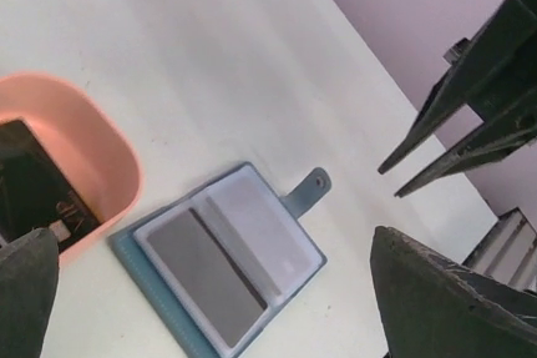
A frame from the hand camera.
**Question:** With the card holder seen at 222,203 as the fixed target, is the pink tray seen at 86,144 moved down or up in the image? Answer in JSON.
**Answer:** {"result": "down"}

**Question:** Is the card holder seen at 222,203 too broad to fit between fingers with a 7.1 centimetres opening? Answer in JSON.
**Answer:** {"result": true}

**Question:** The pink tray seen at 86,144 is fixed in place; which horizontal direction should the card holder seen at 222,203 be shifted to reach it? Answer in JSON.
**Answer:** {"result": "left"}

